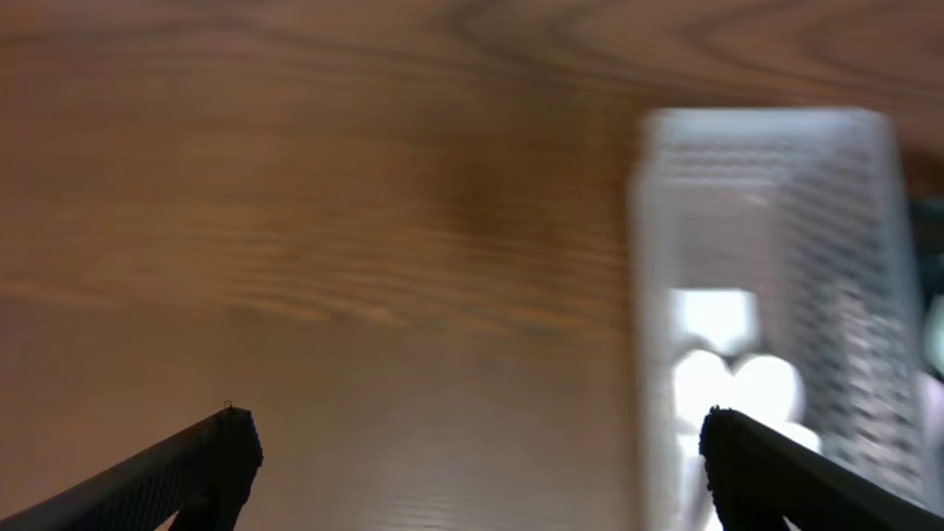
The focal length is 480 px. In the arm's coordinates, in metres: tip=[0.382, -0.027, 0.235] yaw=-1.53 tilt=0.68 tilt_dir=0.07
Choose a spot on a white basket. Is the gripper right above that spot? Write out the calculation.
White basket: pixel (772, 220)
Spot straight below the gripper: (481, 394)
Error right in the image: about 0.215 m
Error up in the image: about 0.125 m
Image right, in the arm's axes = (cos(yaw), sin(yaw)) = (cos(-1.53), sin(-1.53)) = (0.041, -0.999)
Image up, in the arm's axes = (-sin(yaw), cos(yaw)) = (0.999, 0.041)
Move = error right * image right + error up * image up = 0.215 * (0.041, -0.999) + 0.125 * (0.999, 0.041) = (0.134, -0.210) m
Goal = tip + move = (0.382, -0.027) + (0.134, -0.210) = (0.516, -0.237) m
Length of the move = sqrt(0.134^2 + (-0.210)^2) = 0.249 m
Lined up (within 0.02 m)? 0.249 >= 0.02, so no
